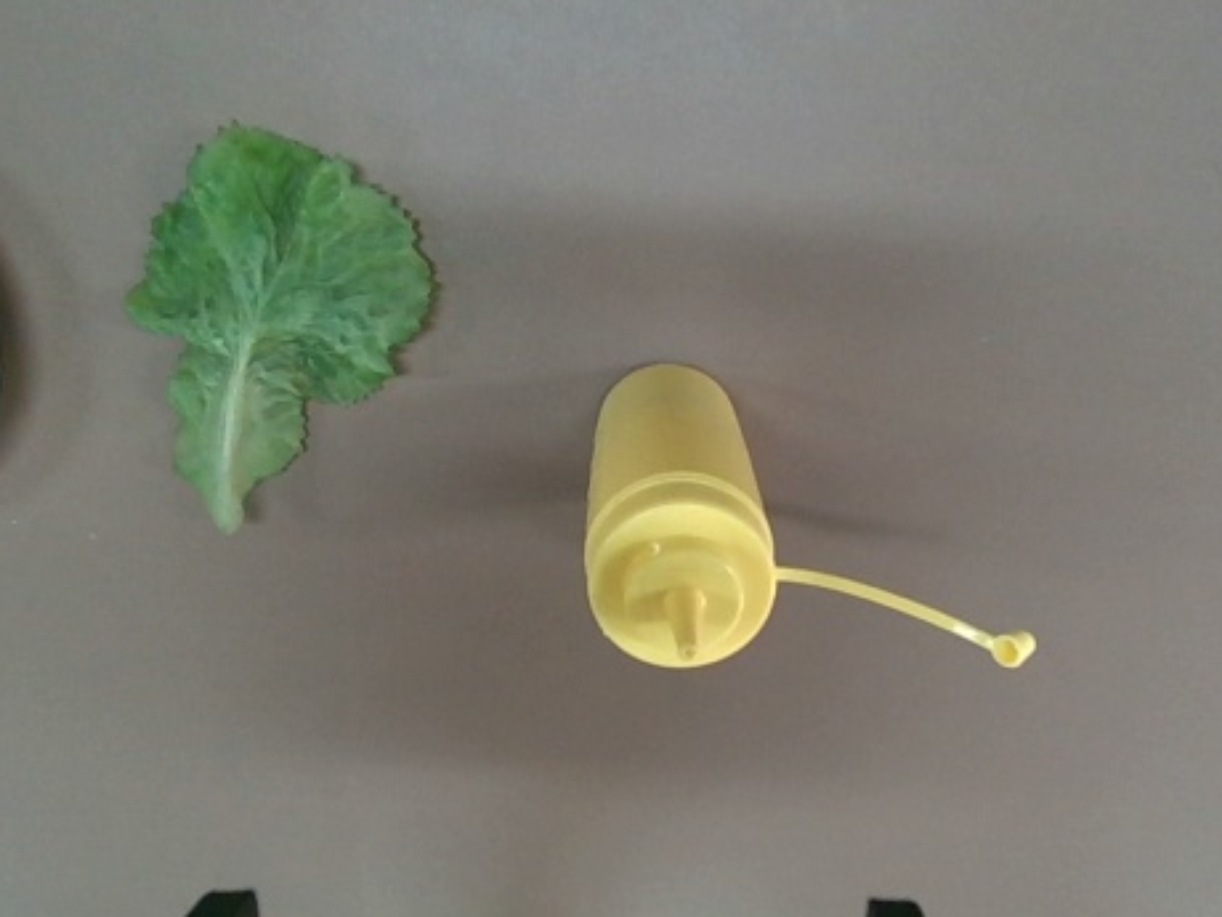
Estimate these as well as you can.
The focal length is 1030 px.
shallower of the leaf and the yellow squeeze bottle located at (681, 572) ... yellow squeeze bottle
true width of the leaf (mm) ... 134
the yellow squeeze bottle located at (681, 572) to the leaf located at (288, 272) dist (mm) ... 234
